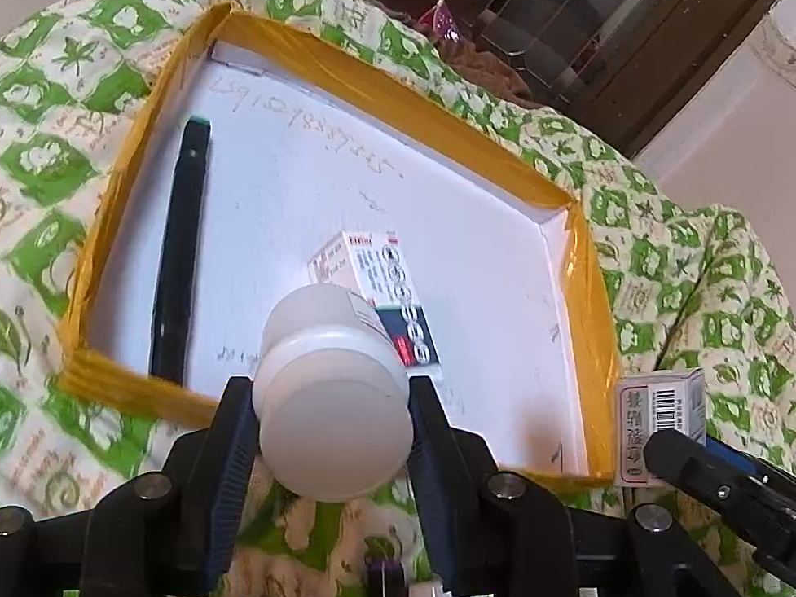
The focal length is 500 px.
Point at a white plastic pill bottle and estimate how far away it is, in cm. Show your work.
Position in the image: (333, 396)
Edge pixels: (252, 406), (408, 378)
Span in the image = √((408 − 252)² + (406 − 378)²) = 158 px
Actual span ≈ 3.3 cm
Distance = focal length × actual span ÷ span in the image = 500 × 3.3 ÷ 158 = 10.4 cm
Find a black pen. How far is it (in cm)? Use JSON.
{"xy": [182, 249], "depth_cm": 20.9}
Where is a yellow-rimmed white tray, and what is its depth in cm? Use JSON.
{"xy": [586, 298], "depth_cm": 33.9}
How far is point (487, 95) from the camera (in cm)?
60.4
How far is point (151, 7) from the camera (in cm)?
26.3
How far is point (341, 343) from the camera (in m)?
0.098
